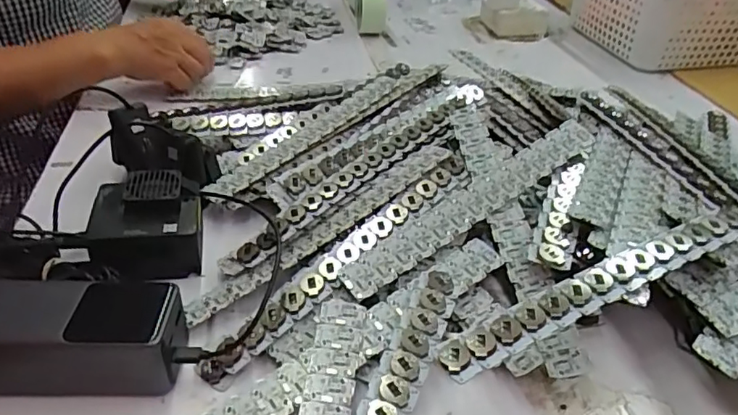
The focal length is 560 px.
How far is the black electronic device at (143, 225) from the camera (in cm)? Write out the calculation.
Opposite edges: (85, 230), (202, 230)
Physical size ~ 9.1 cm
Size in pixels = 202 - 85 = 117 px
Depth = focal length * physical size / size in pixels = 560 * 9.1 / 117 = 43.6 cm
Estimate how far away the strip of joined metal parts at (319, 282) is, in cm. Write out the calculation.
Opposite edges: (196, 370), (455, 153)
Physical size ~ 25.0 cm
Size in pixels = sqrt((455 - 196)**2 + (370 - 153)**2) = 338 px
Depth = focal length * physical size / size in pixels = 560 * 25.0 / 338 = 41.4 cm
